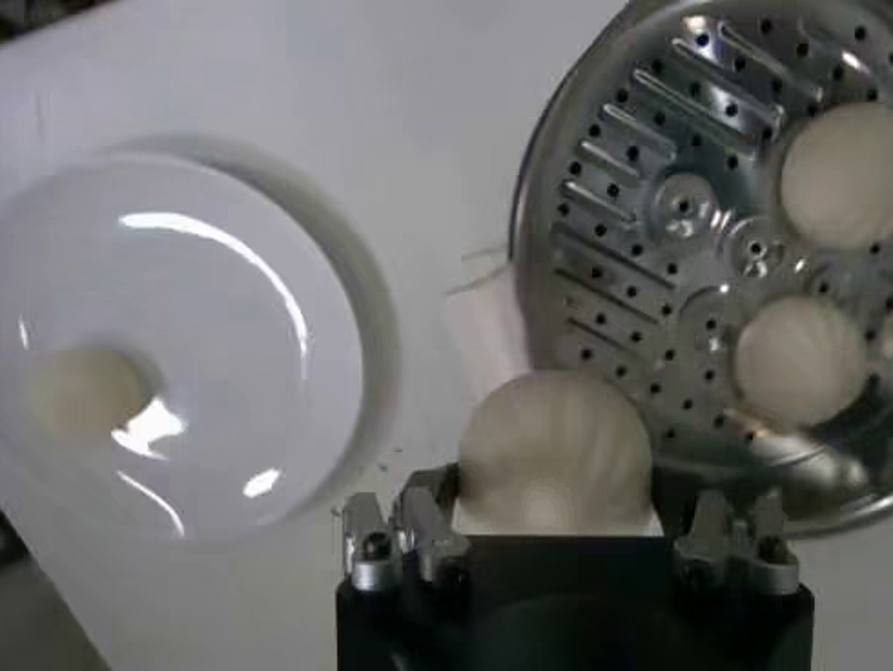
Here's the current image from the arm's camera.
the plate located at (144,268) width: 32.4 centimeters
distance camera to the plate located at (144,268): 47.8 centimeters
